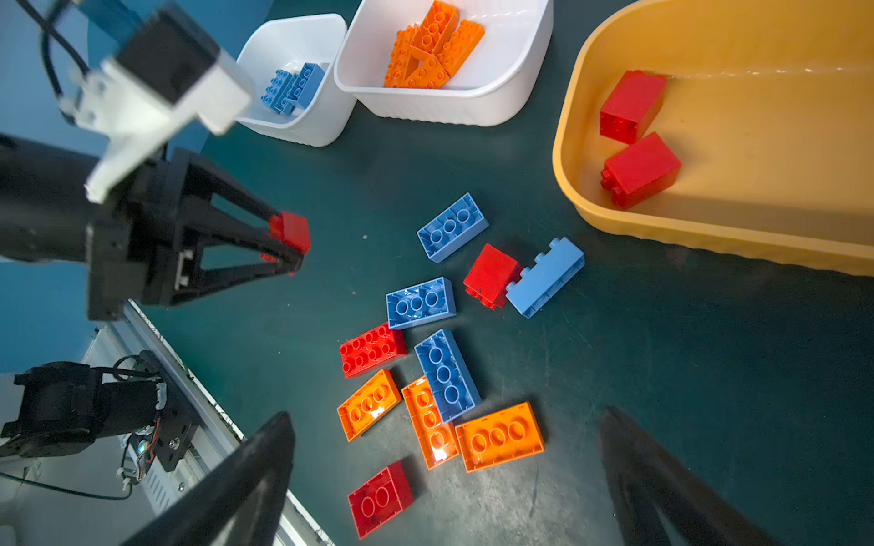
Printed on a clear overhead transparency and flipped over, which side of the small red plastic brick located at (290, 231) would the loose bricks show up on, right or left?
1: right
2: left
2
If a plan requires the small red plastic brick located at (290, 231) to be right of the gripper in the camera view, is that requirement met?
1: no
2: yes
1
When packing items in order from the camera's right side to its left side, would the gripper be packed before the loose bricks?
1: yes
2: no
2
